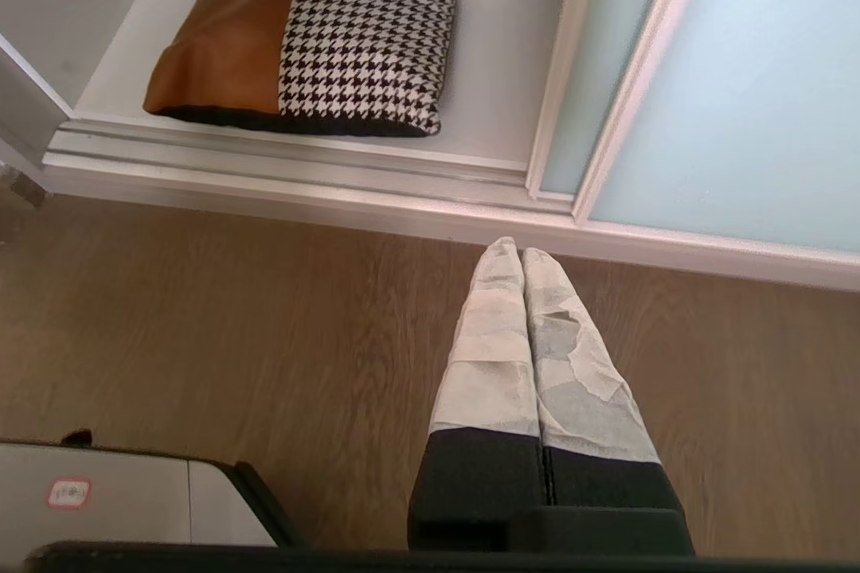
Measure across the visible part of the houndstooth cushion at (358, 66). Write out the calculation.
Real size ≈ 22.8 cm
Endpoints: (281, 65), (444, 68)
Apparent size = √((444 − 281)² + (68 − 65)²) = 163 px
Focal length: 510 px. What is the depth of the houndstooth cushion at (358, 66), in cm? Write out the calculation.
Depth = focal length × real size / apparent size = 510 × 22.8 / 163 = 71.3 cm
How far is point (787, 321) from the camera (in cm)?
81.6
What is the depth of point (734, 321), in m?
0.809
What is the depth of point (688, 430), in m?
0.744
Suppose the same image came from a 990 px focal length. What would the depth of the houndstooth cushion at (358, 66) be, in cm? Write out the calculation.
Depth = focal length × real size / apparent size = 990 × 22.8 / 163 = 138.5 cm
